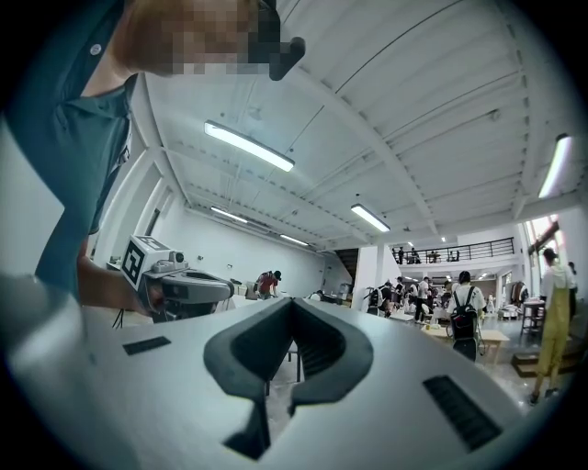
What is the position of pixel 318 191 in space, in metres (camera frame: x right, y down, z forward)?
(0.440, -0.775, 2.499)

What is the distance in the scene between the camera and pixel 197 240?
163.03 inches

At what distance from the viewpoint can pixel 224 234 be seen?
14.558ft

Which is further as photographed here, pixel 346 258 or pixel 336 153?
pixel 346 258

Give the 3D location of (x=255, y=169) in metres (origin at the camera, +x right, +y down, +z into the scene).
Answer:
(-0.681, -1.123, 2.271)

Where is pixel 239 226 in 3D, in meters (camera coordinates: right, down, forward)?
(-1.865, -0.229, 4.495)

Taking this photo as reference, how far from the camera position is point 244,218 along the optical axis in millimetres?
4269

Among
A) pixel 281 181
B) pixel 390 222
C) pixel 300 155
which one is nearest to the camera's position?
pixel 300 155

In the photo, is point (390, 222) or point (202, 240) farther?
point (202, 240)

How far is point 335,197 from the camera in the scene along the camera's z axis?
8.356 feet

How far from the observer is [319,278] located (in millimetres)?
5201

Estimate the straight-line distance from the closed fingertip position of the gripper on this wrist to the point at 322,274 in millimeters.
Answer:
5473

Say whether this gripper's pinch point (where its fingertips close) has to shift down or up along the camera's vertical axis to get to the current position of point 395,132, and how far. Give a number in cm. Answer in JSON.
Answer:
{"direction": "up", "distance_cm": 111.4}

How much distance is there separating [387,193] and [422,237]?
1796 millimetres

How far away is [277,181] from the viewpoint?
2.467m

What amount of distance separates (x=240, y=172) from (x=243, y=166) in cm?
13.1

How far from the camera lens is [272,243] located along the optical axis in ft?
15.902

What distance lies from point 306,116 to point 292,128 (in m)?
0.238

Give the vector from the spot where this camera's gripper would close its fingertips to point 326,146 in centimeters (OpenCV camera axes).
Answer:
(40.2, -112.6, 142.6)

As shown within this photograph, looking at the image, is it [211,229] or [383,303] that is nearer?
[383,303]

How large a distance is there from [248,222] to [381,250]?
4.065 m

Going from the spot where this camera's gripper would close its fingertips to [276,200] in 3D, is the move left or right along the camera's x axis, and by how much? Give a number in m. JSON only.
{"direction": "left", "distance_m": 0.431}

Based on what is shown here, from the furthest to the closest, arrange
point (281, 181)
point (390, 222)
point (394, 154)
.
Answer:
point (390, 222) > point (281, 181) > point (394, 154)

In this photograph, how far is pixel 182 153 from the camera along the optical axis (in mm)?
1865

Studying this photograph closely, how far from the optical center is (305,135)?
1447mm

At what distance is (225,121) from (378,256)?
4407 millimetres

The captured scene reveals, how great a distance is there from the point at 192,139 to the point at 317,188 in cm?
232.6
